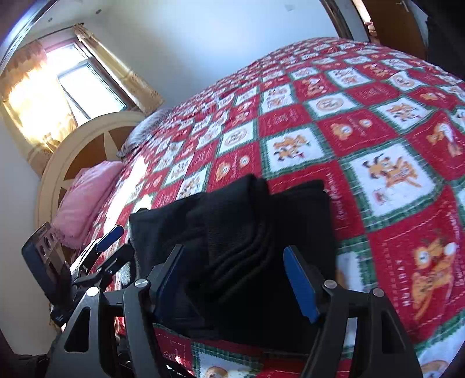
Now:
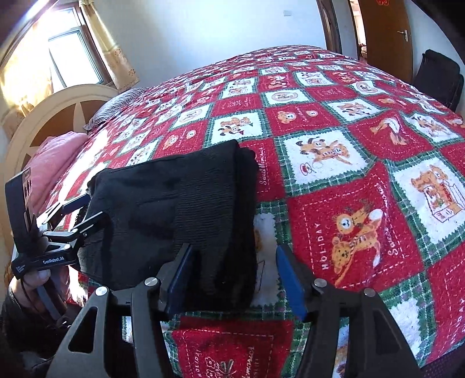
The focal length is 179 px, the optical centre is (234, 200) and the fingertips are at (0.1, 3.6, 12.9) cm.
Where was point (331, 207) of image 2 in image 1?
[410, 241]
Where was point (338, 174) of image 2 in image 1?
[412, 201]
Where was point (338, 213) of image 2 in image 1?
[416, 246]
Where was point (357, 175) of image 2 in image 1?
[428, 200]
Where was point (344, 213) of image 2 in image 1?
[421, 246]
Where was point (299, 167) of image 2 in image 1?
[373, 195]
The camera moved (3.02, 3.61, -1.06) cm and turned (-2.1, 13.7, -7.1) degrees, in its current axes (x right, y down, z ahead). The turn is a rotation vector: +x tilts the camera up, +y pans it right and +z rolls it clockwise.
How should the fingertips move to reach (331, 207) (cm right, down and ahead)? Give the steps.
Match in image 1: (410, 241)
Lens distortion: too large to triangulate
Depth by eye ≈ 12.1 cm
Right of the camera ≈ 7.4 cm
Down from the camera ≈ 0.6 cm
Offset = (right, down, depth) - fingertips = (7.4, 0.6, 12.1) - (0.1, 3.6, 12.9) = (7.3, -3.0, -0.8) cm
If I closed now, would that point be between the fingertips? no
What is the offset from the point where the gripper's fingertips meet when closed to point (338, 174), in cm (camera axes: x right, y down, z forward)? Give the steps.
Match in image 1: (412, 201)
Lens distortion: too large to triangulate
Depth by eye ≈ 13.6 cm
Right of the camera ≈ 9.1 cm
Down from the camera ≈ -2.2 cm
Offset = (right, down, depth) - fingertips = (9.1, -2.2, 13.6) - (0.1, 3.6, 12.9) = (9.0, -5.8, 0.7) cm
If I closed now, would that point be between the fingertips? no
